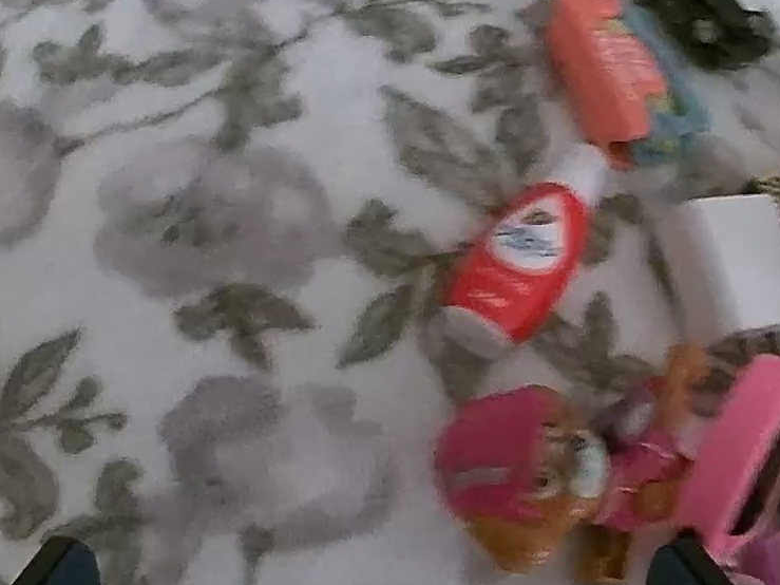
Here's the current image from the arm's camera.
Which is nearer the left edge of the frame, the red-and-white bottle near (515,274) or the black toy car near (726,35)?
[1] the black toy car [2] the red-and-white bottle
=> 2
Cropping steadily from the right border, which object starts losing pixels first: the black toy car near (726,35) or the red-and-white bottle near (515,274)?
[1] the black toy car [2] the red-and-white bottle
=> 1
If I flick the floral cloth near (63,183) sideways toward whichever left-or-right border of the image is farthest, does it go left or right?
[1] right [2] left
=> 1
